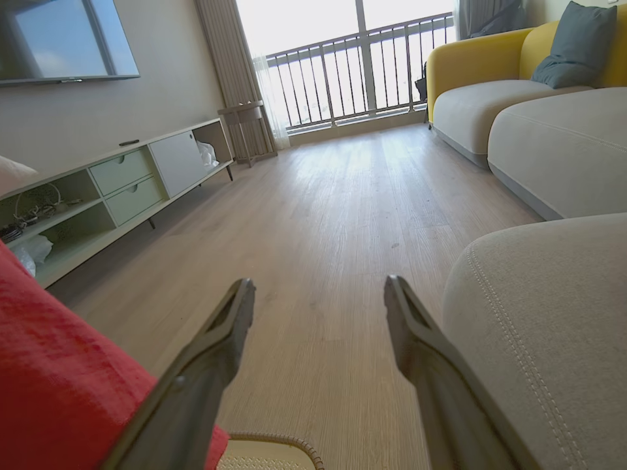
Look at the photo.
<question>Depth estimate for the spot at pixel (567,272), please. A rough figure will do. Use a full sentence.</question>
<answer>The spot at pixel (567,272) sits 33 cm from the camera.</answer>
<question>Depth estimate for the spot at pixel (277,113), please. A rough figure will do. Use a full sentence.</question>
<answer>The spot at pixel (277,113) sits 348 cm from the camera.</answer>
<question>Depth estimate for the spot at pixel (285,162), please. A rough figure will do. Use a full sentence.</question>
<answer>The spot at pixel (285,162) sits 290 cm from the camera.</answer>
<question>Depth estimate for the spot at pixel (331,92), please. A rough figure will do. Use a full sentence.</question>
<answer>The spot at pixel (331,92) sits 345 cm from the camera.</answer>
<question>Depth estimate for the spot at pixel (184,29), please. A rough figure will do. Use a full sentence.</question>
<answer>The spot at pixel (184,29) sits 280 cm from the camera.</answer>
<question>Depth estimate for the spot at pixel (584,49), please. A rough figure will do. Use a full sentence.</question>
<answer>The spot at pixel (584,49) sits 133 cm from the camera.</answer>
